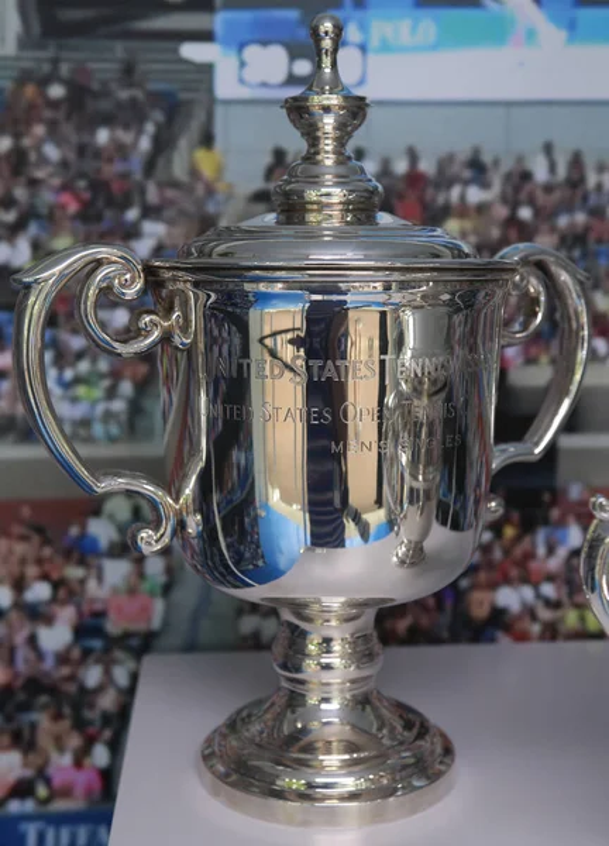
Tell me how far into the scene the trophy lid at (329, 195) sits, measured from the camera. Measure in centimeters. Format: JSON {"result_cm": 107}
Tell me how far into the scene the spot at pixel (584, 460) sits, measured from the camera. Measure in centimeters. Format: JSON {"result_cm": 134}
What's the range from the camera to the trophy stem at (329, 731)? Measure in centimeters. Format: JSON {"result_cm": 110}
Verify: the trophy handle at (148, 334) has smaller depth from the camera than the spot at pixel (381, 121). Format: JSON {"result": true}
